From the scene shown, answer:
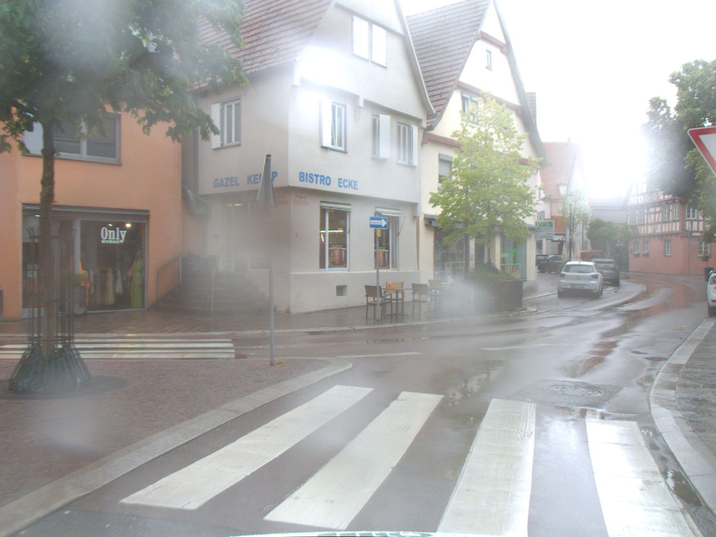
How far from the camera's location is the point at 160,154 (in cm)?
2173

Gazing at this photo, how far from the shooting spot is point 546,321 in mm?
18597

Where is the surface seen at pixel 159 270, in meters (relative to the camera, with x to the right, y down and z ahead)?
(-6.00, 0.05, 21.73)

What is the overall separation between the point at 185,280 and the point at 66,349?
46.2 ft

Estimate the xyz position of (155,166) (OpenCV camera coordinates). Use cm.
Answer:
(-608, -291, 2153)

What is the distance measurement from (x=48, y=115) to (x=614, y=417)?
6901 millimetres

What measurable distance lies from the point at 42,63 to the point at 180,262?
14.8 meters

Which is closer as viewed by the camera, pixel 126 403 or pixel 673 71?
pixel 126 403

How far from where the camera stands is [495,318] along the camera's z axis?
828 inches

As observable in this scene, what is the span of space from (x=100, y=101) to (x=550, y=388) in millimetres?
6776

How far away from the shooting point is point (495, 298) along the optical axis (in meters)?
22.1

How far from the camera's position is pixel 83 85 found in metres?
7.74

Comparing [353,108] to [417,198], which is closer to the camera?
[353,108]

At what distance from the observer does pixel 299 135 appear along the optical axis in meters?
20.4

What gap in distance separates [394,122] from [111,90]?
666 inches

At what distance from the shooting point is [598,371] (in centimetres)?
1094

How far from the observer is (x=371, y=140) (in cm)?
2338

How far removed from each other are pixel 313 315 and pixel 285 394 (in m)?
12.9

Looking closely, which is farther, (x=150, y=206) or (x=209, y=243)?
(x=209, y=243)

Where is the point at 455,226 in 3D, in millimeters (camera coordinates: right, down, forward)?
(3193, -1304, 23715)

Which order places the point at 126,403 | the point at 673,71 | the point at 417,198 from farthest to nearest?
the point at 417,198 → the point at 673,71 → the point at 126,403

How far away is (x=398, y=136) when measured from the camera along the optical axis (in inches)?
976

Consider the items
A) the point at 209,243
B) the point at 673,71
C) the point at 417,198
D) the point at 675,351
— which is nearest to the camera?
the point at 673,71
